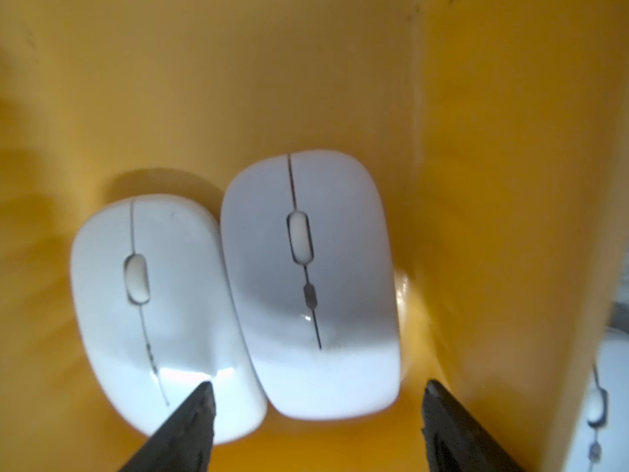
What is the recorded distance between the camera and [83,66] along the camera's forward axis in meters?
0.10

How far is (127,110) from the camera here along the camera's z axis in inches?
4.18

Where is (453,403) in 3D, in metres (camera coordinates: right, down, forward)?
(0.039, 0.043, 0.079)

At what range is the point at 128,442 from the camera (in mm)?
123

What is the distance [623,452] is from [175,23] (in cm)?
23.6

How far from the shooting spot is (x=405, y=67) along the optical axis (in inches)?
3.83

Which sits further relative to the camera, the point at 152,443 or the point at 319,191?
the point at 319,191

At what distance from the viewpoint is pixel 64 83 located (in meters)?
0.10

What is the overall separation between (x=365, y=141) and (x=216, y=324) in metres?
0.08

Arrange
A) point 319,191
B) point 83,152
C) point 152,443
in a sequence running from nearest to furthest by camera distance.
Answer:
point 152,443, point 319,191, point 83,152

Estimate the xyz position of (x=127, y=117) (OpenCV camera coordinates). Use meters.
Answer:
(-0.068, -0.040, 0.107)

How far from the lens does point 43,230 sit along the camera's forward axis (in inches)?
4.28

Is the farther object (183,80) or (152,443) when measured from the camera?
(183,80)

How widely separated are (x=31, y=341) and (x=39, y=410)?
0.02m

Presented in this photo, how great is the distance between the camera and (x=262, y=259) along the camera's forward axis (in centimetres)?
9.4

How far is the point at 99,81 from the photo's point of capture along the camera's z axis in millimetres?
103

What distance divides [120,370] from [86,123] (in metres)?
0.09

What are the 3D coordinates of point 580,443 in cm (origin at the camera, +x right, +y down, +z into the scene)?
(11.1, 8.0, 11.7)

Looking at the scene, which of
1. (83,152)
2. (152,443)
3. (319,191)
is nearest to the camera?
(152,443)

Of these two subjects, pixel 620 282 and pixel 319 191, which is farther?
pixel 620 282

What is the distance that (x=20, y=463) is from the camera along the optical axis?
0.330 feet

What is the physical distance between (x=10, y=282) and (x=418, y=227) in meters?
0.15

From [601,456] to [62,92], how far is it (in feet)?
0.82
